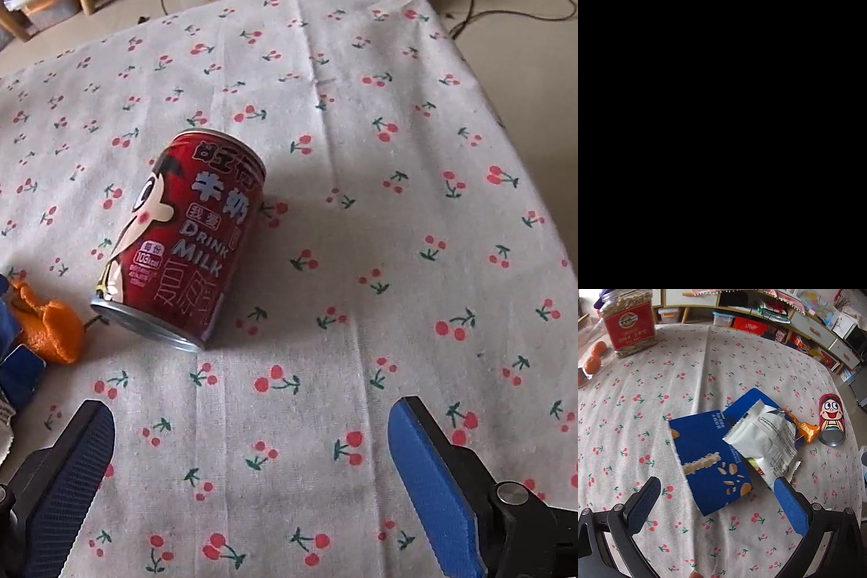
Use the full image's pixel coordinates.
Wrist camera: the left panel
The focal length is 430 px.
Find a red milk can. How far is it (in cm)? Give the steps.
Location: (187, 238)
Edge pixels: (131, 211), (238, 259)
Size in the image = √((238 − 131)² + (259 − 211)²) = 117 px
Physical size ≈ 4.7 cm
Depth = focal length × physical size / size in the image = 430 × 4.7 / 117 = 17.3 cm
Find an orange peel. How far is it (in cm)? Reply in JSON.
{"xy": [49, 327], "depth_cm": 18.0}
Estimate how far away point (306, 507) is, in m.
0.149
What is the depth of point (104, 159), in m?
0.247
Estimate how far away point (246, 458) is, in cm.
16.2
